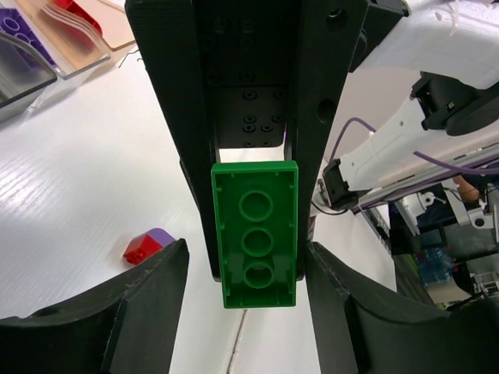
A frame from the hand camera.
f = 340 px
**Would a gripper moving from the purple lego at <3, 19> to the long dark green lego at <255, 193> need to go rightward in the frame?**
yes

**If the long dark green lego at <255, 193> were moved halfway toward the purple lego at <3, 19>, would it then be right of the purple lego at <3, 19> in the camera's view?**
yes

**Applying a synthetic depth-of-field filter focused right near the lens, which would lose more detail, the purple lego at <3, 19> or the long dark green lego at <255, 193>?**
the purple lego

